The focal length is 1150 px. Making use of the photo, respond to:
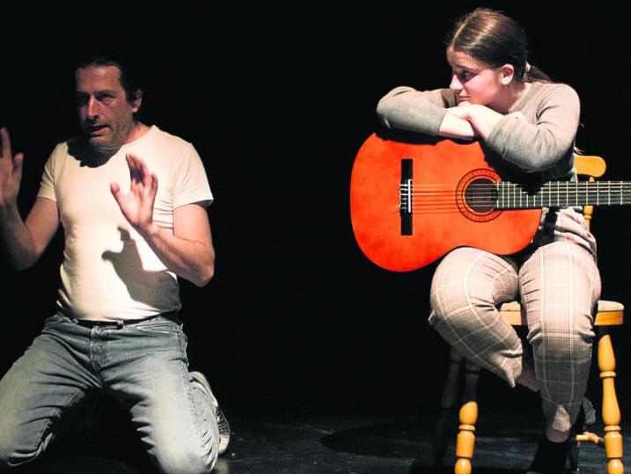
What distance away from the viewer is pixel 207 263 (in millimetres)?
3198

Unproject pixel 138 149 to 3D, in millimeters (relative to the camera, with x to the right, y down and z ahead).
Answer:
(-511, -253, 3365)

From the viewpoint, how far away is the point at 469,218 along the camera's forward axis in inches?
117

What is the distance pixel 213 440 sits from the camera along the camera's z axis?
3.13 metres

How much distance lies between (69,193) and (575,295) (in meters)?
1.47

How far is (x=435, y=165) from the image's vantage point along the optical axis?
9.86ft

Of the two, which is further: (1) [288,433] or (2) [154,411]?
(1) [288,433]

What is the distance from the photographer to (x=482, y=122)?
9.41 feet

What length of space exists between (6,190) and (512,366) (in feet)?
4.77

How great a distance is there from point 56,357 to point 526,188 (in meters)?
1.40

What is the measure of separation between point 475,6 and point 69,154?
196 cm

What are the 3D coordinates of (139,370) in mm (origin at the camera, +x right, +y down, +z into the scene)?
(-483, 366, 3197)

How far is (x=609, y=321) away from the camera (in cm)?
298

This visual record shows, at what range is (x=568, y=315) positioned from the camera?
276cm

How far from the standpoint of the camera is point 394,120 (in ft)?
9.83

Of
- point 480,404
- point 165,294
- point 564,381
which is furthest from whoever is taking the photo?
point 480,404

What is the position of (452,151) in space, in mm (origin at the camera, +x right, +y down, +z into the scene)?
(358, -221, 2997)

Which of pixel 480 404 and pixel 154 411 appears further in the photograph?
pixel 480 404

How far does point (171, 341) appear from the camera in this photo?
3279 mm

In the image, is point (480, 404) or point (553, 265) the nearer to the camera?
point (553, 265)

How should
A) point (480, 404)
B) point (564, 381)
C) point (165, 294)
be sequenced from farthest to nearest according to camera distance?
1. point (480, 404)
2. point (165, 294)
3. point (564, 381)

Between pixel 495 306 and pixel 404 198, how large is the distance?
1.21ft

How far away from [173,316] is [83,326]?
0.26 metres
